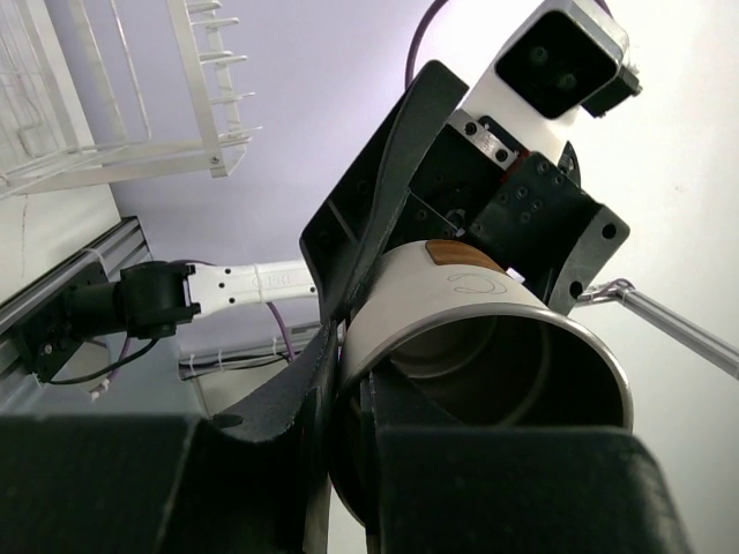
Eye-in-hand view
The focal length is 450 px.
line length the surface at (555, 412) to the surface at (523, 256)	10 cm
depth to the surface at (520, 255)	22 cm
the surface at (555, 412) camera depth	14 cm
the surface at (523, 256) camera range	22 cm
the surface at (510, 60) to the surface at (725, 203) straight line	112 cm
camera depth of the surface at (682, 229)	105 cm
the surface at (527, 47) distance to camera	20 cm
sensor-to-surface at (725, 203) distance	103 cm
